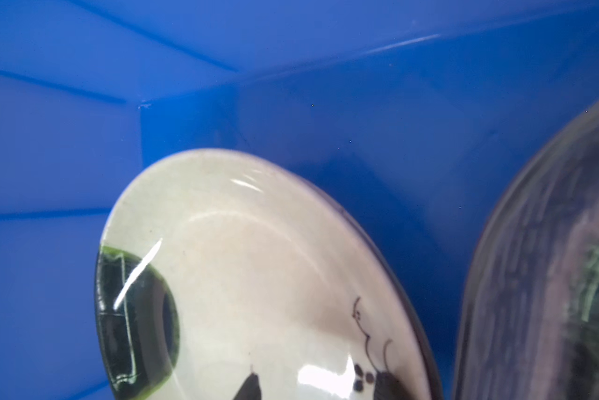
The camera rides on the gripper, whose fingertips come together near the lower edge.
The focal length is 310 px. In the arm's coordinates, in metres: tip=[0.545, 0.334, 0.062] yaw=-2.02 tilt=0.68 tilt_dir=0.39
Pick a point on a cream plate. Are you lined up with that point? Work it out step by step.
Cream plate: pixel (244, 279)
Going straight down, the gripper lands at: (343, 366)
Offset right in the image ~ -0.044 m
Offset up in the image ~ 0.024 m
Image right, in the arm's axes = (cos(yaw), sin(yaw)) = (cos(-2.02), sin(-2.02)) = (-0.434, -0.901)
Image up, in the arm's axes = (-sin(yaw), cos(yaw)) = (0.901, -0.434)
Move = offset right * image right + offset up * image up = -0.044 * (-0.434, -0.901) + 0.024 * (0.901, -0.434) = (0.041, 0.029) m
Goal = tip + move = (0.545, 0.334) + (0.041, 0.029) = (0.586, 0.363) m
Length of the move = sqrt(0.041**2 + 0.029**2) = 0.050 m
Lined up (within 0.02 m)? 0.050 >= 0.02, so no
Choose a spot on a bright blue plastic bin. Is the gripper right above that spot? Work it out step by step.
Bright blue plastic bin: pixel (394, 66)
Going straight down, the gripper lands at: (343, 366)
Offset right in the image ~ 0.013 m
Offset up in the image ~ 0.098 m
Image right, in the arm's axes = (cos(yaw), sin(yaw)) = (cos(-2.02), sin(-2.02)) = (-0.434, -0.901)
Image up, in the arm's axes = (-sin(yaw), cos(yaw)) = (0.901, -0.434)
Move = offset right * image right + offset up * image up = 0.013 * (-0.434, -0.901) + 0.098 * (0.901, -0.434) = (0.083, -0.054) m
Goal = tip + move = (0.545, 0.334) + (0.083, -0.054) = (0.628, 0.280) m
Length of the move = sqrt(0.083**2 + (-0.054)**2) = 0.099 m
Lined up (within 0.02 m)? 0.099 >= 0.02, so no
